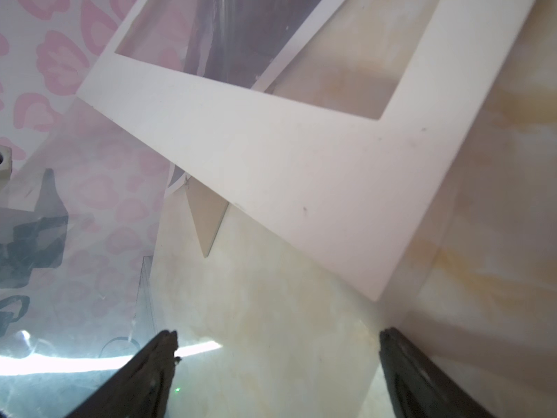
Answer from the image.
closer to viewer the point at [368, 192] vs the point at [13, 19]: point at [368, 192]
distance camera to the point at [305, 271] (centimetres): 12.5
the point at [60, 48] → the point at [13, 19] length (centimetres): 5.3
